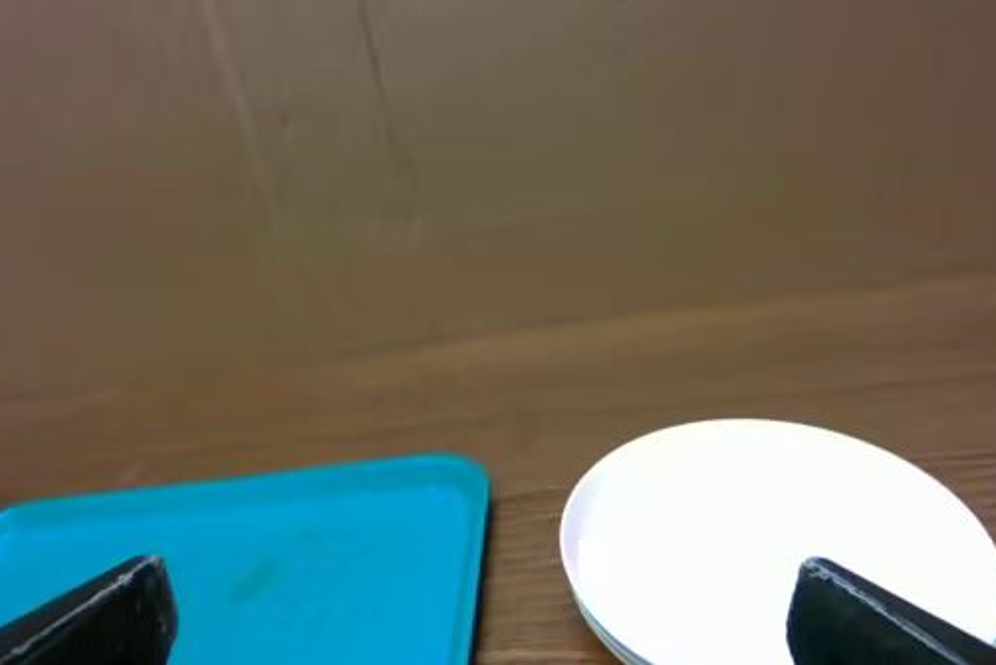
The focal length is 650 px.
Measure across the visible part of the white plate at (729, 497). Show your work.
Physical size ≈ 17.7 cm
Edge pixels: (595, 617), (953, 494)
Size in pixels = √((953 - 595)² + (617 - 494)²) = 379 px
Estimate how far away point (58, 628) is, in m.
0.070
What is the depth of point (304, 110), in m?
0.583
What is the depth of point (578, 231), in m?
0.582
